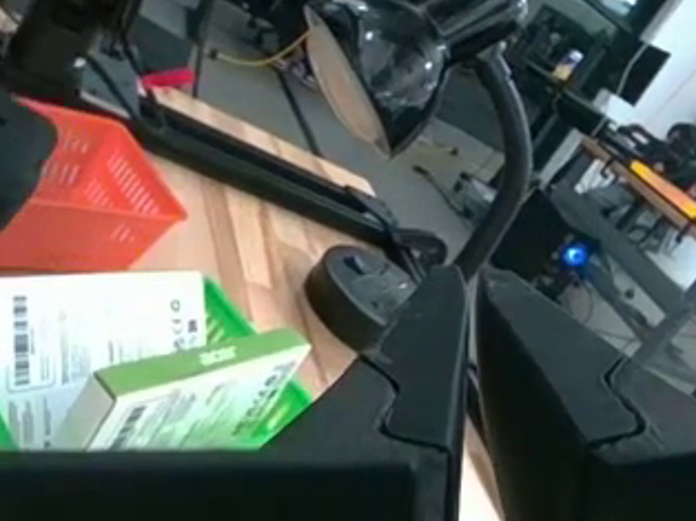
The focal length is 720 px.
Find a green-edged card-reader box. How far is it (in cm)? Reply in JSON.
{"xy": [185, 400], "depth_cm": 28.7}
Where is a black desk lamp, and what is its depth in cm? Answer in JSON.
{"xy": [386, 45], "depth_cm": 51.5}
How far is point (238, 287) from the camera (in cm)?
53.4
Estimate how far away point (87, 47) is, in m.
0.587
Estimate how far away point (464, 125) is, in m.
4.906
